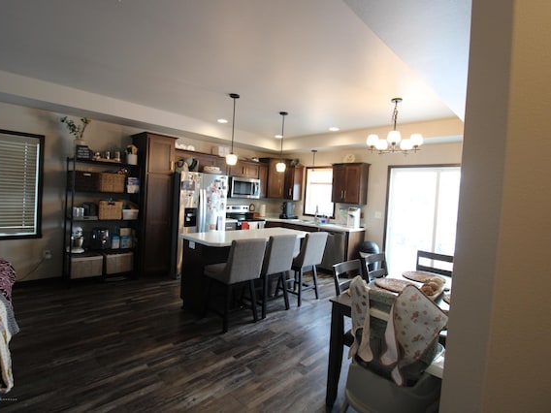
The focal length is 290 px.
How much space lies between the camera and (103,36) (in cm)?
249

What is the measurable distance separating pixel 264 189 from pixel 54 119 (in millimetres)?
4048

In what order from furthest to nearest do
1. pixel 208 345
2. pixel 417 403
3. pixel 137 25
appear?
pixel 208 345, pixel 137 25, pixel 417 403

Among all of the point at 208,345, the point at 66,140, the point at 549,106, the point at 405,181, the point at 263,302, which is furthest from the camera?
the point at 405,181

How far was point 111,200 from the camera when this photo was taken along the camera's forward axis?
15.6 feet

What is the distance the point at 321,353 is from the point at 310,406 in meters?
0.74

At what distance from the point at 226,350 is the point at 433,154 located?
4406mm

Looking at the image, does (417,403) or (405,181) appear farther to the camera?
(405,181)

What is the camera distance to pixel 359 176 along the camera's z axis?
18.5 feet

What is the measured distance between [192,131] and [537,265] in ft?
16.7

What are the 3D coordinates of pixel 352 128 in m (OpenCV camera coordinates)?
(1.38, -1.40, 5.26)

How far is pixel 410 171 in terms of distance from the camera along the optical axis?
207 inches

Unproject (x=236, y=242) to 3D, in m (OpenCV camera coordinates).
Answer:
(-0.39, 0.36, 2.90)

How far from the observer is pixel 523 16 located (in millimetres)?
802

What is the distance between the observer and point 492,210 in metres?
0.84

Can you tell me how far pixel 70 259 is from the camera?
4.03 m

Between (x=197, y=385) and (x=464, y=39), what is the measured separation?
9.93 feet

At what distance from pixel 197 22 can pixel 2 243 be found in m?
4.00

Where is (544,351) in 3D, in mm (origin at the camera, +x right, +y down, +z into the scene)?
(775, 418, 851)

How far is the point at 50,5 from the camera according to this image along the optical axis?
6.87ft

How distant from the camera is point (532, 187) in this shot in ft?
2.70

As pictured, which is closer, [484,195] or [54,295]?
[484,195]

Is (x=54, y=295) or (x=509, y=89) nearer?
(x=509, y=89)
